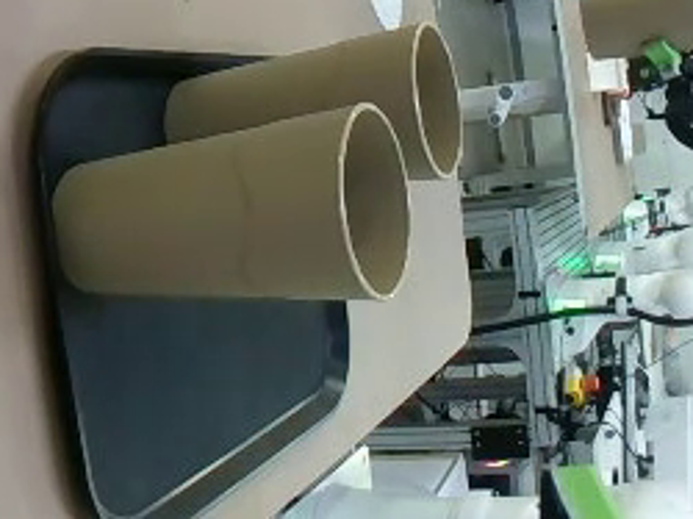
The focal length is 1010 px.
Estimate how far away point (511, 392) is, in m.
2.534
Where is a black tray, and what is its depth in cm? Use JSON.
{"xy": [184, 395], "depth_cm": 56.9}
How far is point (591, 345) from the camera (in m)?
2.672
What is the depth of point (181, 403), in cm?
56.4
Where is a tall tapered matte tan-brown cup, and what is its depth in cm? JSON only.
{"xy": [289, 209], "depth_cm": 41.0}
